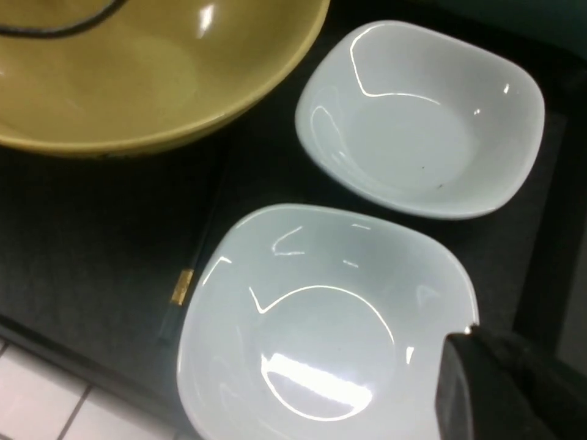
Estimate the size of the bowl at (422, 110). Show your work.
Actual size ≈ 12.9 cm
Edge pixels: (309, 81), (532, 164)
Apparent size = √((532 − 309)² + (164 − 81)²) = 238 px
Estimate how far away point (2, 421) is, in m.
0.26
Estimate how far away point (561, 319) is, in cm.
25.5
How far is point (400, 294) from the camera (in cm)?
27.1
